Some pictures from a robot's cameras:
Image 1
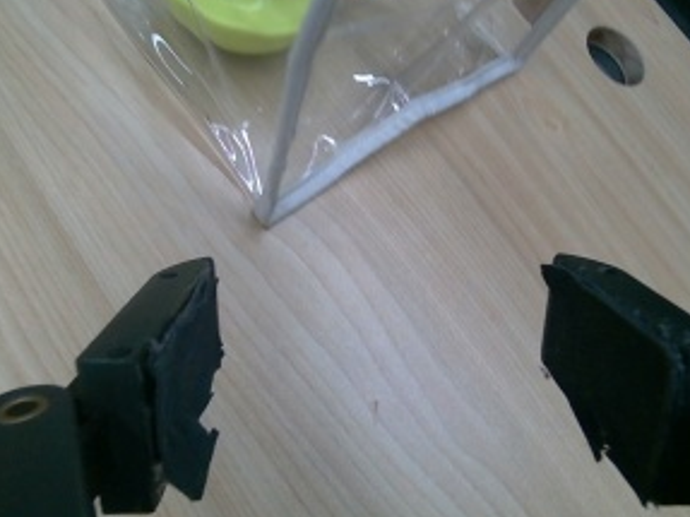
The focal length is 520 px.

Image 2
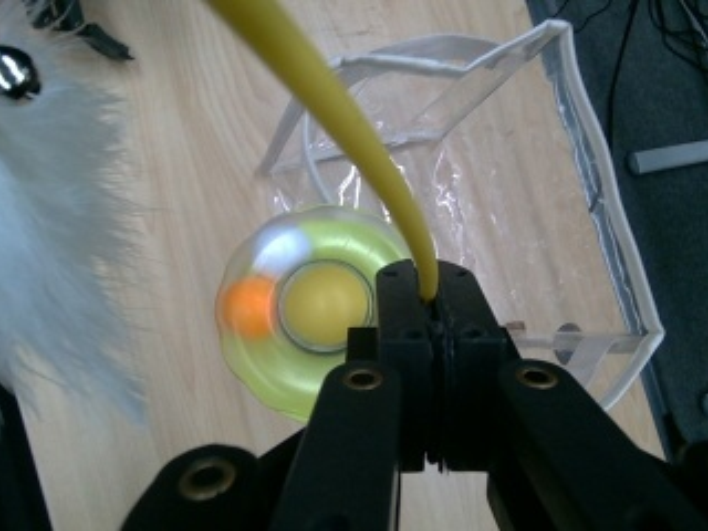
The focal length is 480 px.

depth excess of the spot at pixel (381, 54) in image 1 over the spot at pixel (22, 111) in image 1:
7 centimeters
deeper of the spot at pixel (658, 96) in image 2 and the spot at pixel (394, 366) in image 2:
The spot at pixel (658, 96) in image 2
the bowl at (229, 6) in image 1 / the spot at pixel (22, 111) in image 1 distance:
10 centimeters
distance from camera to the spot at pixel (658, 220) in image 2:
151 centimeters
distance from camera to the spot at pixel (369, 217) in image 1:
25 centimeters
